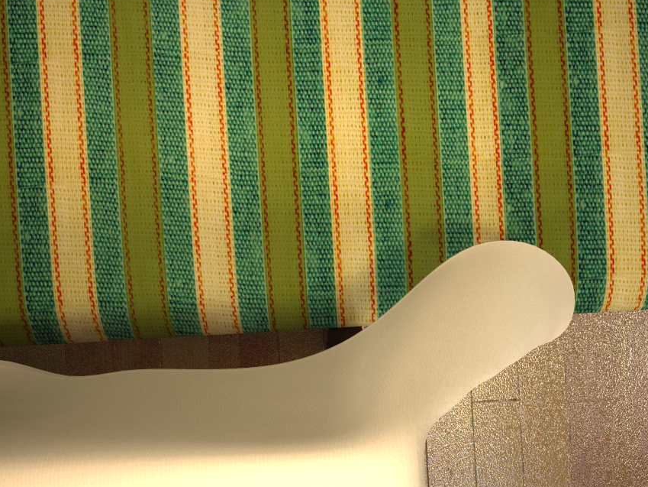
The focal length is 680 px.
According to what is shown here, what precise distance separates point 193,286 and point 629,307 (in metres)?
0.61

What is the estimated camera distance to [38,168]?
0.93 meters

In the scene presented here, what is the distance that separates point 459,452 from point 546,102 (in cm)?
69

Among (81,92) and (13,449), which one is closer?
(13,449)

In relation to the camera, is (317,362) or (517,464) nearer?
(317,362)

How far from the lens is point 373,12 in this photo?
92 centimetres

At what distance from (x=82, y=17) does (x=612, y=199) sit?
766 mm

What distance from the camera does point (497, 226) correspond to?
0.92 meters

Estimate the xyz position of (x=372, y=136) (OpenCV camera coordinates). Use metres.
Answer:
(0.07, -0.15, 0.92)

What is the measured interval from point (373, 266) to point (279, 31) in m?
0.35

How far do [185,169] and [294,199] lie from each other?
15 cm

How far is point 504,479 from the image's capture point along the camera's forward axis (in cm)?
127

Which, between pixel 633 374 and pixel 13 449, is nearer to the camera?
pixel 13 449

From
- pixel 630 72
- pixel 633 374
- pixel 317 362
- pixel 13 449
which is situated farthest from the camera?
pixel 633 374

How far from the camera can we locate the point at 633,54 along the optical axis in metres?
0.91

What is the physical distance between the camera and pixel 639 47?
0.91m

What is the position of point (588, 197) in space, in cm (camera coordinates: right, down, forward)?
(36, -6, 92)

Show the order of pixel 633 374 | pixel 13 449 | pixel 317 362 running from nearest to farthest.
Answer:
pixel 13 449
pixel 317 362
pixel 633 374

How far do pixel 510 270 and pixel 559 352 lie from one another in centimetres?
62

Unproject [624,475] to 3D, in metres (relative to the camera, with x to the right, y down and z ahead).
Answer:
(0.57, 0.43, 1.26)

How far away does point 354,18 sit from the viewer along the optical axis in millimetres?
921

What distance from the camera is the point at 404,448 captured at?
1.72 ft

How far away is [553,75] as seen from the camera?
917 mm
